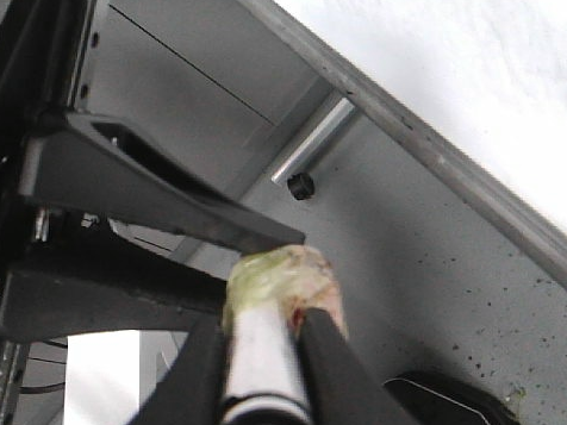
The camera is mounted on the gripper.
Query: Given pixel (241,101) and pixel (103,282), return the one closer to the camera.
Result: Pixel (103,282)
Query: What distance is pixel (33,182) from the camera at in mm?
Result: 140 mm
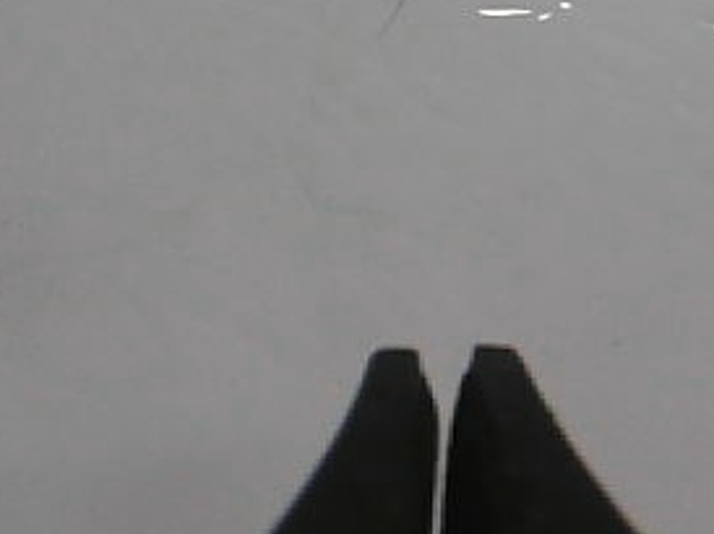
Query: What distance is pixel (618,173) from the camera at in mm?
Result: 264 mm
